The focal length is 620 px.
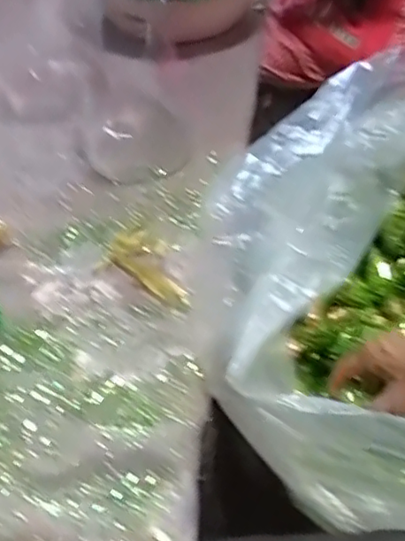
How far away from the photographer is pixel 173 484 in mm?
466

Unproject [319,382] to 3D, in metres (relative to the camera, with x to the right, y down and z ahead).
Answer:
(0.142, 0.135, 0.768)

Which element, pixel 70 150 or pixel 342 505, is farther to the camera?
pixel 70 150

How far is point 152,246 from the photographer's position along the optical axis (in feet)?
1.92

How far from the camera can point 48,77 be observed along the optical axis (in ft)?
2.49

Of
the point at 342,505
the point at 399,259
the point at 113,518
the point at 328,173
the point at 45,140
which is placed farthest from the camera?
the point at 399,259

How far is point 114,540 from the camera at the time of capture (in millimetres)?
441

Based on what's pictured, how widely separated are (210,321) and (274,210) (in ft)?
0.39

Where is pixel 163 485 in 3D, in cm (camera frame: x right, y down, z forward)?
(-2.9, 15.7, 46.5)

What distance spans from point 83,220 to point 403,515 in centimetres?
38.2

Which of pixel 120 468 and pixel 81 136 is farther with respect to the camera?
pixel 81 136

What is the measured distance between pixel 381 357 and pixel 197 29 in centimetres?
48.3

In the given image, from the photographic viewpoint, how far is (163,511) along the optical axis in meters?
0.45

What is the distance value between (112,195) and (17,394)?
0.23 metres

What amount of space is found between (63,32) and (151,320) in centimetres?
42.1

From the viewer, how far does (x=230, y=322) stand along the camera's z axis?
0.51 metres

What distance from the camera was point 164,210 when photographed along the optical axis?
0.62 m

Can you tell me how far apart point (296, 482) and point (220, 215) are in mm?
229

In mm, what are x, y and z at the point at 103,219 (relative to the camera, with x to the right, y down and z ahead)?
(-101, -52, 621)

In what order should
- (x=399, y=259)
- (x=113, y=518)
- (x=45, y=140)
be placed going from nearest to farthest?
(x=113, y=518) → (x=45, y=140) → (x=399, y=259)

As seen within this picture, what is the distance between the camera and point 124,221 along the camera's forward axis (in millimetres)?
620

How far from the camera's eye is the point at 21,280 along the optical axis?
574 mm

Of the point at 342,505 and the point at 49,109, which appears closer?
the point at 342,505
